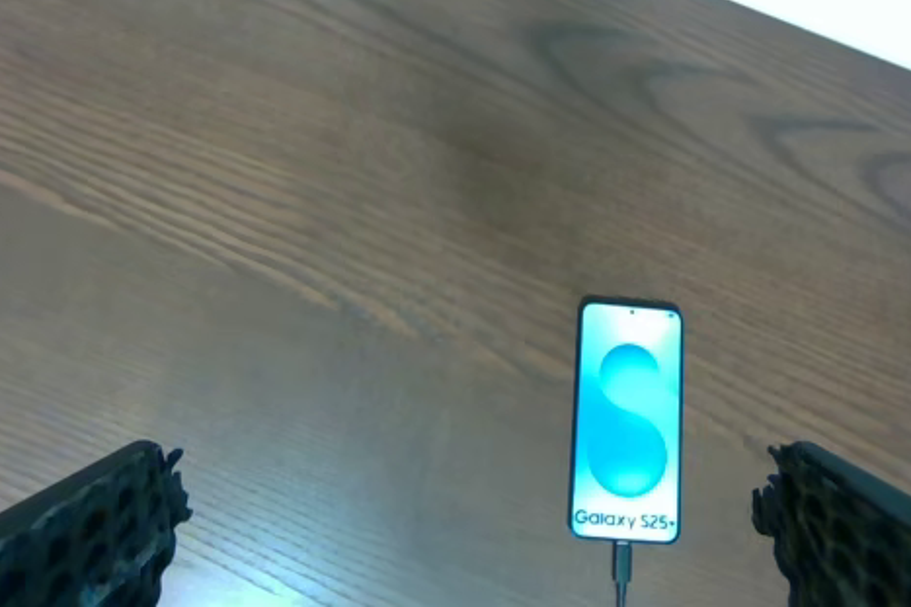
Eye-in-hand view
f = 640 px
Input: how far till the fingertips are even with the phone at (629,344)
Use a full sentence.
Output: Depth-wise, along the approach, the phone at (629,344) lies in front of the fingers by 30.2 cm.
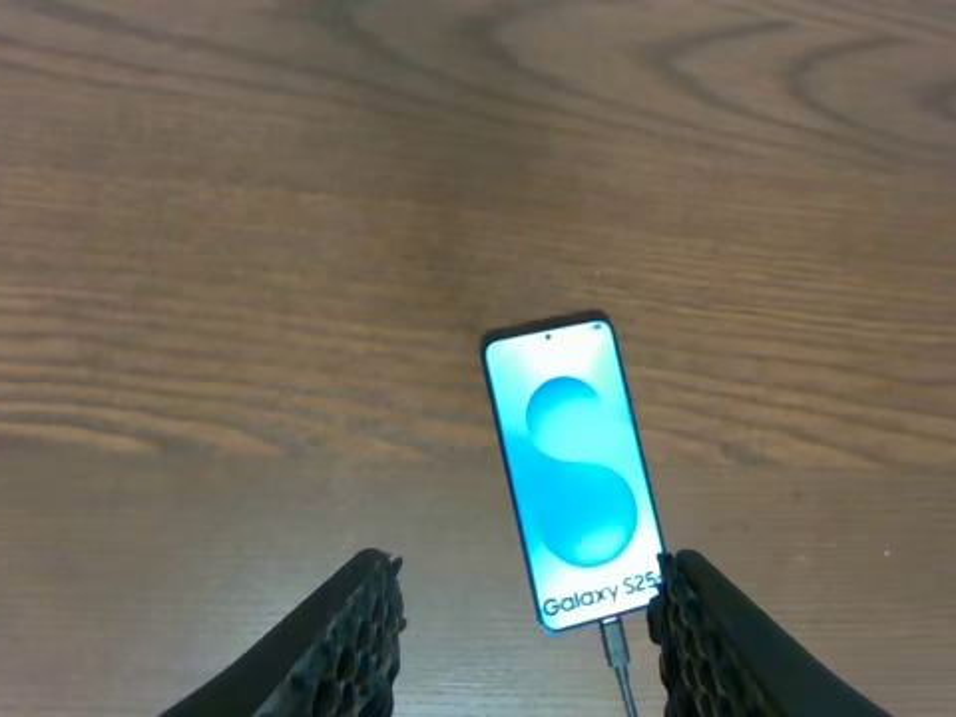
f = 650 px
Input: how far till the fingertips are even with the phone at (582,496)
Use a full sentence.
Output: Depth-wise, along the approach, the phone at (582,496) lies in front of the fingers by 20.7 cm.
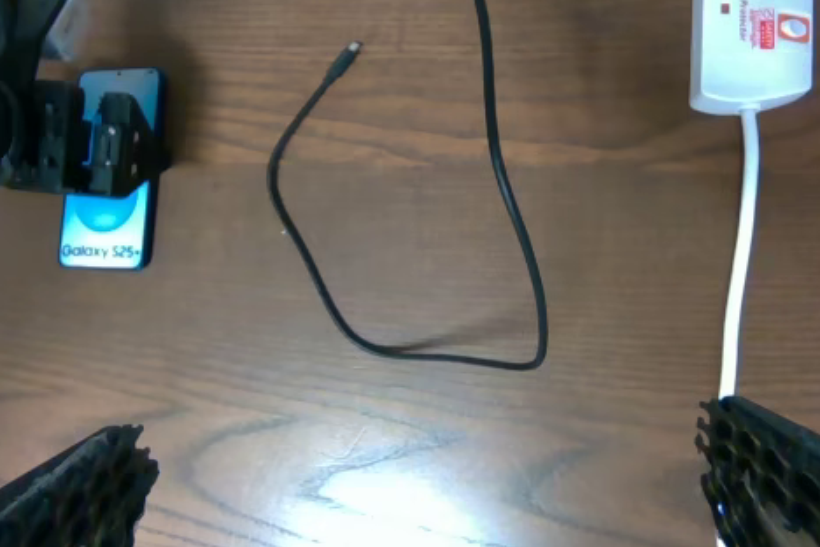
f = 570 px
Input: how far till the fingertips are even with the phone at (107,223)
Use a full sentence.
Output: Depth-wise, along the approach, the phone at (107,223) lies in front of the fingers by 31.9 cm.
